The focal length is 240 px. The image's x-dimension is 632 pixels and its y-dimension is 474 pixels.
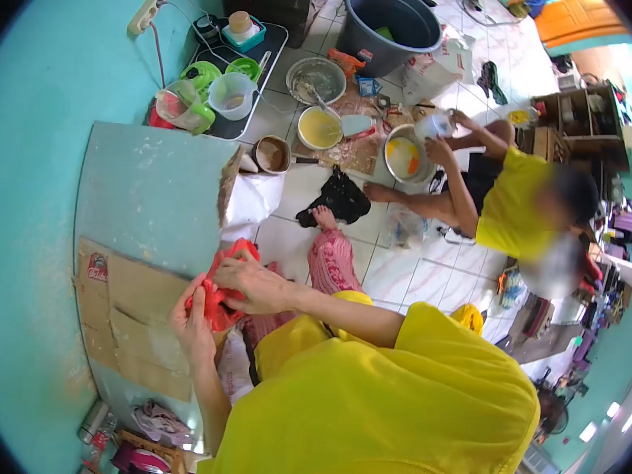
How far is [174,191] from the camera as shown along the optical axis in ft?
1.556

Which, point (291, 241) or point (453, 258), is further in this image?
point (453, 258)

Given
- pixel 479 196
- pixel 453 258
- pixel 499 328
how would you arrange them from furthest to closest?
pixel 499 328 → pixel 453 258 → pixel 479 196

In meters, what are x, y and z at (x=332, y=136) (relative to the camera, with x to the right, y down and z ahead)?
(0.077, -0.466, 1.054)

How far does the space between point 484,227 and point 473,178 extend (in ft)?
1.182

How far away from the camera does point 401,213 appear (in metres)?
1.173

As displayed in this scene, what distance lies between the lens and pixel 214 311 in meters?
0.332

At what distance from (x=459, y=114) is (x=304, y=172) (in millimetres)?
754

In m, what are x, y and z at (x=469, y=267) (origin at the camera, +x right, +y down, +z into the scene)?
(1.042, 0.200, 1.403)

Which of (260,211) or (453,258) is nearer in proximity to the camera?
(260,211)

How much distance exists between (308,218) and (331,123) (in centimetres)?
46.7

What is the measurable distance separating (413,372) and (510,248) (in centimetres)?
74.4

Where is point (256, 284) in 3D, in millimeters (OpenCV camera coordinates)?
(-83, 66, 328)

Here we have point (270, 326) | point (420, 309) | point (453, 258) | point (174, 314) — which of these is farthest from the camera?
point (453, 258)

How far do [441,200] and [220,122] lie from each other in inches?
34.39

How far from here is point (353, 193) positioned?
1179 millimetres

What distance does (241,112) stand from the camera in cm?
77.1

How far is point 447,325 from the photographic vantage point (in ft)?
0.866

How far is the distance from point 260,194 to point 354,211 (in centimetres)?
47.2

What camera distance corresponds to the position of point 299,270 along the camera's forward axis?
3.908 feet

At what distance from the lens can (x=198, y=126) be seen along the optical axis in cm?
70.3

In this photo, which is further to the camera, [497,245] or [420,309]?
[497,245]

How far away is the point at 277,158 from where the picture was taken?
108.3 centimetres
